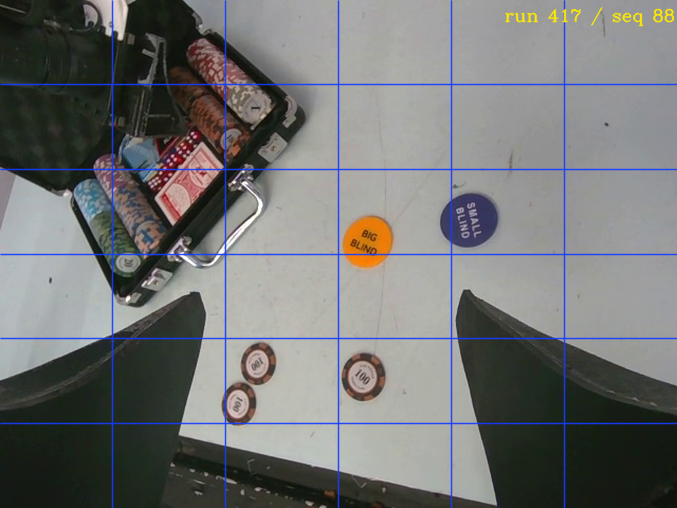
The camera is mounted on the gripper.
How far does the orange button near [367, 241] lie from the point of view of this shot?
42.7cm.
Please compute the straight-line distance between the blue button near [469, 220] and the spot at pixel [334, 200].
13.5cm.
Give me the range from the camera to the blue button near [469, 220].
38.9cm.
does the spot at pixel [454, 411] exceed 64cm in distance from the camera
No.
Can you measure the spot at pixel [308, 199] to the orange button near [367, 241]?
8.5cm.
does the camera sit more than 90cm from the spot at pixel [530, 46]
No.
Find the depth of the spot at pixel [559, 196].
36.4cm.
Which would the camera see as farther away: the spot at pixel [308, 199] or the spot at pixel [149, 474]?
The spot at pixel [308, 199].
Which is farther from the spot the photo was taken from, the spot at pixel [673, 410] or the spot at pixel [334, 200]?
The spot at pixel [334, 200].
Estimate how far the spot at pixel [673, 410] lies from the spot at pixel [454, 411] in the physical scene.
31.7cm.
